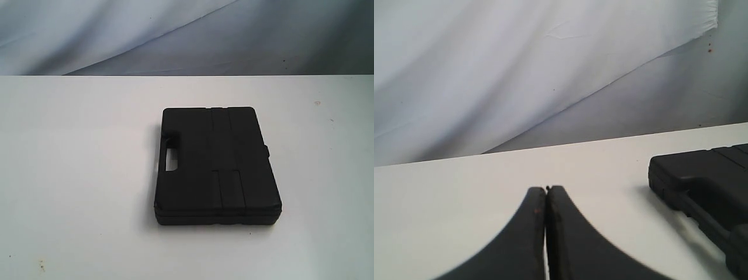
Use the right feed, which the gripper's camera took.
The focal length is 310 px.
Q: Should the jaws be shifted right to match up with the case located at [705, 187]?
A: yes
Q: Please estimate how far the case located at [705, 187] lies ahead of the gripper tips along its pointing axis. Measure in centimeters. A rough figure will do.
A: roughly 29 cm
